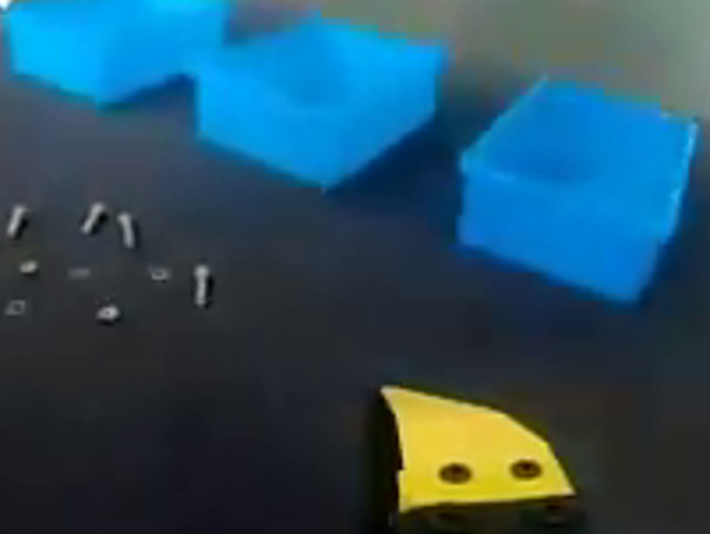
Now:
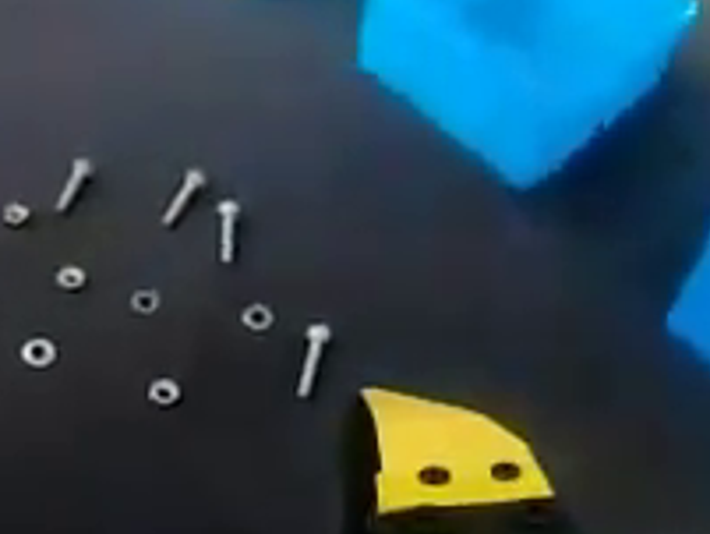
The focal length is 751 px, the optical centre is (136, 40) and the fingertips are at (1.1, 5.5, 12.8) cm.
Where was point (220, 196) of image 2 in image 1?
[118, 212]
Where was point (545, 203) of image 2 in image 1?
[351, 193]
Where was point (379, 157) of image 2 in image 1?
[222, 188]
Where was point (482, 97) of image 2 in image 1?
[287, 130]
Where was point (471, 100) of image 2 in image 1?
[281, 135]
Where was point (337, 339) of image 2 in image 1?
[216, 276]
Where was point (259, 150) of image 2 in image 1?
[136, 195]
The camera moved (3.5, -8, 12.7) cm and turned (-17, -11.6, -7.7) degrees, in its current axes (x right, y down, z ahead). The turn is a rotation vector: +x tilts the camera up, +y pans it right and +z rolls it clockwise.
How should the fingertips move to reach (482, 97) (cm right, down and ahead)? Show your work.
Match in image 1: (287, 130)
Lens distortion: large, but it mostly cancels out here
With the camera's turn undone = (287, 130) rotated by (17, 11.6, 7.7) degrees = (457, -64)
Disparity in y = -64 - 97 = -161 px
Pixels from centre = -64 - 40 = -104 px
Depth = (focal length * move down - pixels from centre * move ahead) / disparity = (751 * (-8) - (-104) * 12.7) / (-161) = (-6008 - (-1320.8)) / (-161) = -4687.2 / (-161) = 29.1 cm
Right of the camera: about 14.5 cm
Down from the camera: about 2.4 cm
From the fingertips = (right, down, depth) - fingertips = (14.5, 2.4, 29.1) - (1.1, 5.5, 12.8) = (13.4, -3.1, 16.3) cm
Between the fingers? no
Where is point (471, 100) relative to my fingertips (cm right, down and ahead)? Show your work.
Match in image 1: (281, 135)
Lens distortion: large, but it mostly cancels out here
With the camera's turn undone = (281, 135) rotated by (17, 11.6, 7.7) degrees = (449, -60)
Disparity in y = -60 - 100 = -160 px
Pixels from centre = -60 - 40 = -100 px
Depth = (focal length * move down - pixels from centre * move ahead) / disparity = (751 * (-8) - (-100) * 12.7) / (-160) = (-6008 - (-1270)) / (-160) = -4738 / (-160) = 29.6 cm
Right of the camera: about 14.2 cm
Down from the camera: about 2.5 cm
From the fingertips = (right, down, depth) - fingertips = (14.2, 2.5, 29.6) - (1.1, 5.5, 12.8) = (13.1, -3.0, 16.8) cm
Between the fingers? no
